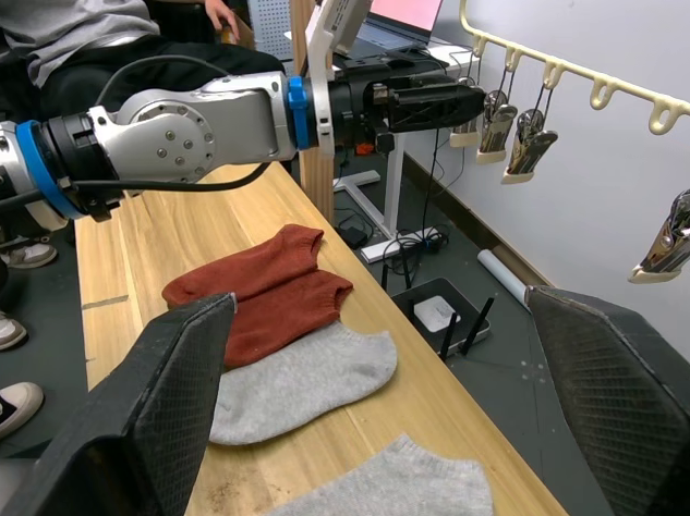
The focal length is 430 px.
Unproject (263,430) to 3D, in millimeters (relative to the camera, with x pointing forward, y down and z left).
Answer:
(339, 138, 66)

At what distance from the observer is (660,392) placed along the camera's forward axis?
63 millimetres

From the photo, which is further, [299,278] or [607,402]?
[299,278]

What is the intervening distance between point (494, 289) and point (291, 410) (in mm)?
1094

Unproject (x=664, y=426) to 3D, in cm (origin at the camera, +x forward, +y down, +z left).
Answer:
(6.2, 2.5, -4.7)

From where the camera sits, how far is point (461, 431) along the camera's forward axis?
1.137 ft

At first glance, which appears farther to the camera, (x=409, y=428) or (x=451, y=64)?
(x=451, y=64)

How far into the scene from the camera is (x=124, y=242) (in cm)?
53.7

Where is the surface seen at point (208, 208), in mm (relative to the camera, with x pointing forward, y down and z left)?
(595, -70, 192)

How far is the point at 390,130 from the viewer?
305 mm

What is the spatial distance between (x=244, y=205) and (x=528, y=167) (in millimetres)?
415

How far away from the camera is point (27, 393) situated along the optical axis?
3.438 feet

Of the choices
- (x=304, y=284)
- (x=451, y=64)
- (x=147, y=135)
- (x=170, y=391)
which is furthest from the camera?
(x=451, y=64)

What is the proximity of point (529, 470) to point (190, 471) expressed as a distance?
1.067 feet

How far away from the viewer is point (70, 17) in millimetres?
891

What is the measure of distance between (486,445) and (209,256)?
1.201 feet

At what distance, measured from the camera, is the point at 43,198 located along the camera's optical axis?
253 millimetres

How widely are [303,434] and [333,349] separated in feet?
0.271

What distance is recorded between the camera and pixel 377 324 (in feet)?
1.415

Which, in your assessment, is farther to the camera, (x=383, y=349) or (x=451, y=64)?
(x=451, y=64)

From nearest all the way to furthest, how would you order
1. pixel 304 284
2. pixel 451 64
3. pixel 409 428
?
pixel 409 428 < pixel 304 284 < pixel 451 64

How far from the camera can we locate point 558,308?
0.091 meters

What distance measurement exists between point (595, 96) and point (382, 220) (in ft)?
4.226
